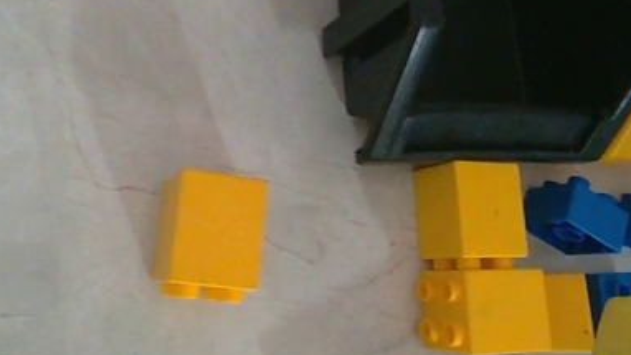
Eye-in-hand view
Is 'go right' good advice for getting the gripper to the yellow brick @ column 478, row 311, judging by the camera view? Answer: Yes
Should someone behind the camera, looking the same way, grab the yellow brick @ column 478, row 311 with their left or right hand if they want to reach across their body? Answer: Left
